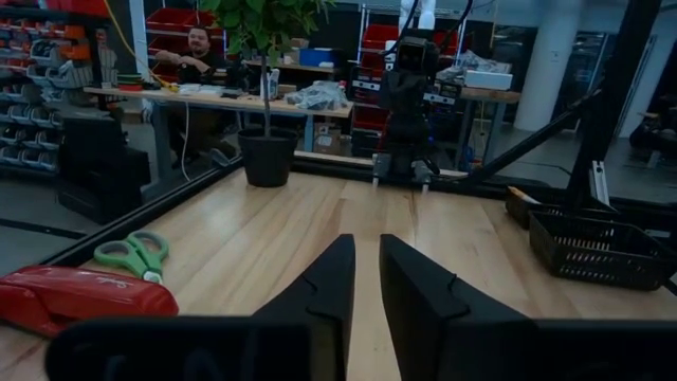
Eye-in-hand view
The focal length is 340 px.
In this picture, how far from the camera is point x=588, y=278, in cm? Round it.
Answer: 45 centimeters
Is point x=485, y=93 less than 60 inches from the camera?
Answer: No
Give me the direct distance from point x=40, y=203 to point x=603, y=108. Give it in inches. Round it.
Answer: 121 inches
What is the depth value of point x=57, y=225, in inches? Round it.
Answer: 82 inches
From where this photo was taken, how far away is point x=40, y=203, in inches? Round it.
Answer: 92 inches
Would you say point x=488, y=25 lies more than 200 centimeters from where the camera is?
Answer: Yes
